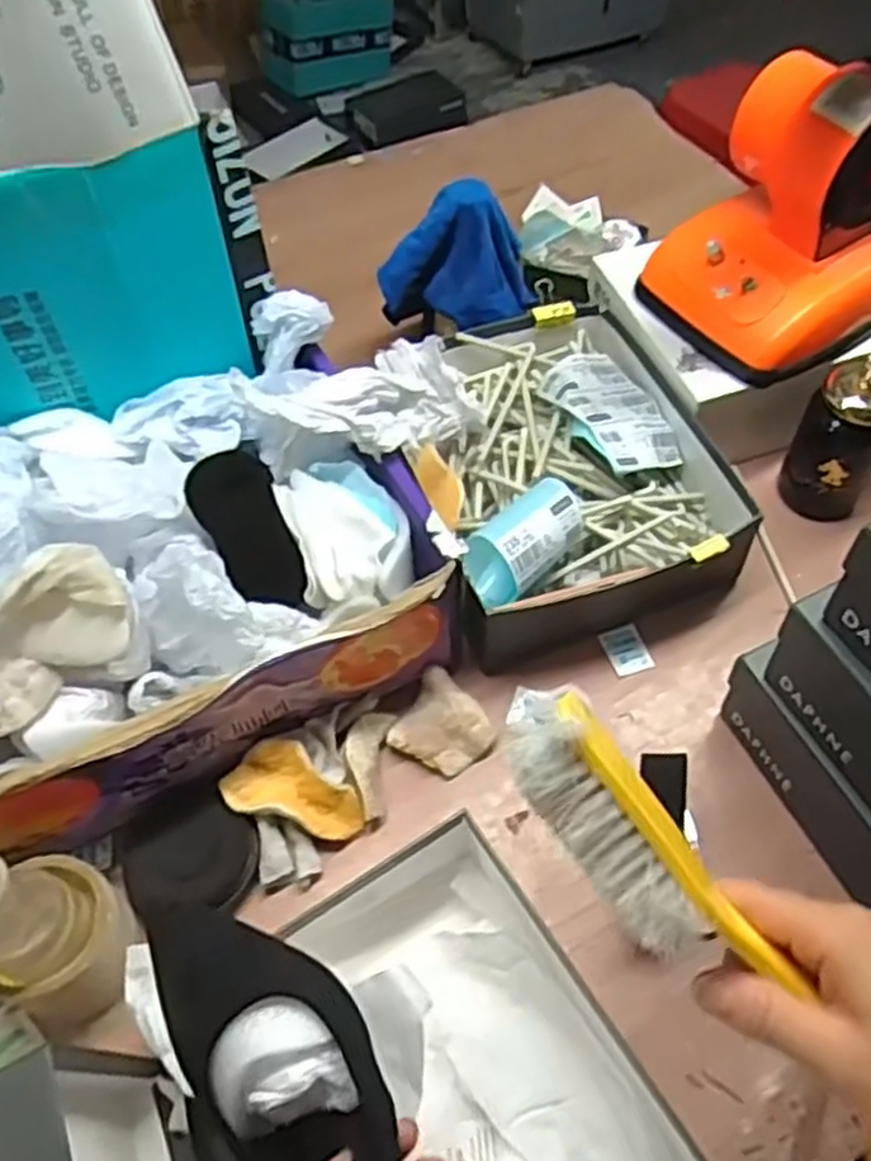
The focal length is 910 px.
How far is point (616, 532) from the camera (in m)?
0.792
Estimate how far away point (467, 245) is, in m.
0.841
